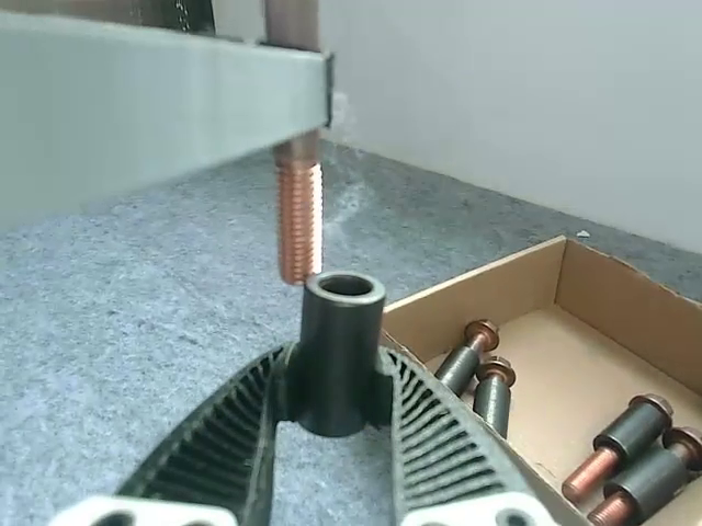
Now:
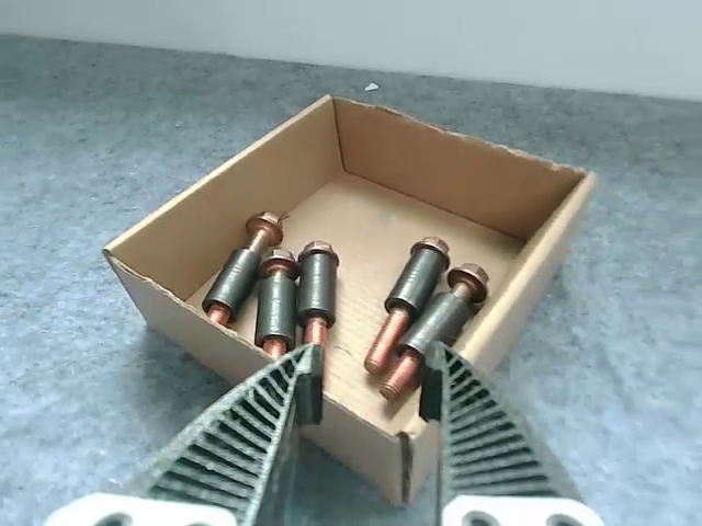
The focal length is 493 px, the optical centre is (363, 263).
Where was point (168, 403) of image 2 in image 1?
[381, 461]
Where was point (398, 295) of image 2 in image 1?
[611, 436]
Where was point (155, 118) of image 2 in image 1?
[386, 216]
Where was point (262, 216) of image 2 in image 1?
[485, 323]
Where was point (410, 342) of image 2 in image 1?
[624, 485]
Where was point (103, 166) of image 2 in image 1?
[341, 243]
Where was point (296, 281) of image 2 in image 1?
[510, 388]
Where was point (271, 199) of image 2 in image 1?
[492, 311]
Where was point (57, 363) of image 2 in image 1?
hidden
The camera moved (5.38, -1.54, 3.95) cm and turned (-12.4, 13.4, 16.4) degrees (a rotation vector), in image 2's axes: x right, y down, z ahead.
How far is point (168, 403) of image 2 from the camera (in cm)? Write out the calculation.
In image 1: (381, 461)
Lens distortion: small
Without the rotation = (381, 461) rotated by (12.4, -13.4, -16.4) degrees = (306, 351)
Shift in x = 306 - 168 = 138 px
Pixels from centre = 306 - 363 = -57 px
Depth = (focal length * move right - pixels from centre * move ahead) / shift = (493 * 5.38 - (-57) * 3.95) / 138 = (2652.34 - (-225.15)) / 138 = 2877.49 / 138 = 20.9 cm
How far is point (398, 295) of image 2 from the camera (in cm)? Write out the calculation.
In image 1: (611, 436)
Lens distortion: small
Without the rotation = (611, 436) rotated by (12.4, -13.4, -16.4) degrees = (494, 263)
Shift in x = 494 - 398 = 96 px
Pixels from centre = 494 - 363 = 131 px
Depth = (focal length * move right - pixels from centre * move ahead) / shift = (493 * 5.38 - 131 * 3.95) / 96 = (2652.34 - 517.45) / 96 = 2134.89 / 96 = 22.2 cm
